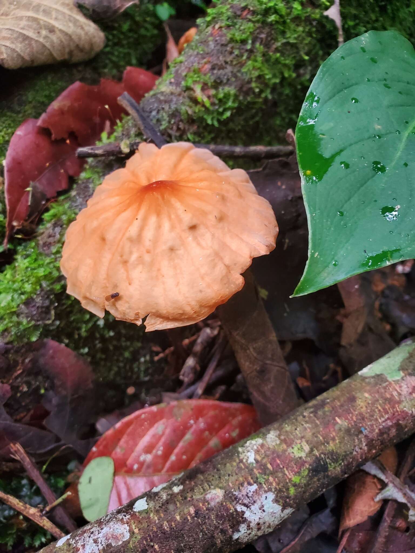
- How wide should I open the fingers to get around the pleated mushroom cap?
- 2.2 inches
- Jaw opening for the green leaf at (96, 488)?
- 0.4 inches
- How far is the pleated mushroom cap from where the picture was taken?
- 5.1 inches
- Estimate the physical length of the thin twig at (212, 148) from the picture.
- 2.9 inches
